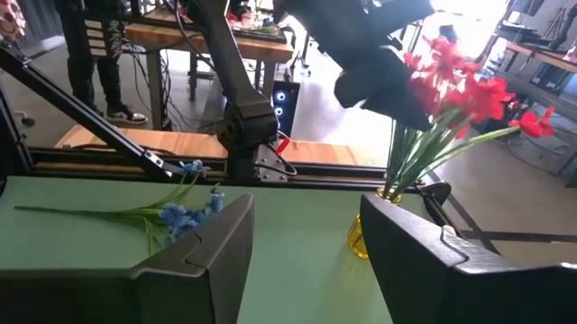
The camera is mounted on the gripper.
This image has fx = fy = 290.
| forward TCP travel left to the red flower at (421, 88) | 0.215 m |
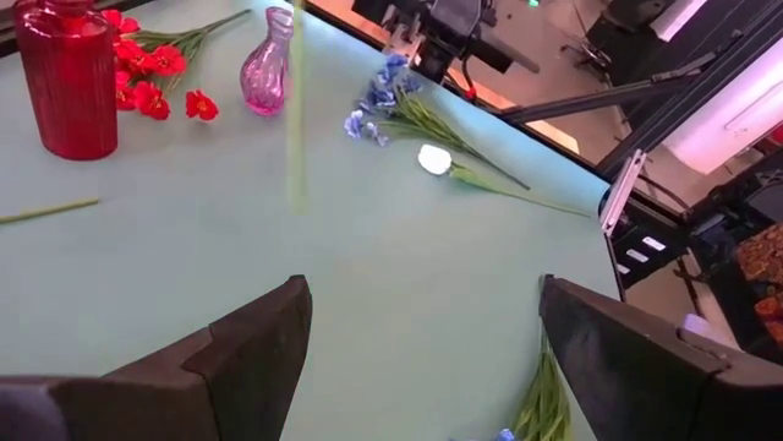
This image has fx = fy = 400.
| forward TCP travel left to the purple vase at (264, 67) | 0.360 m |
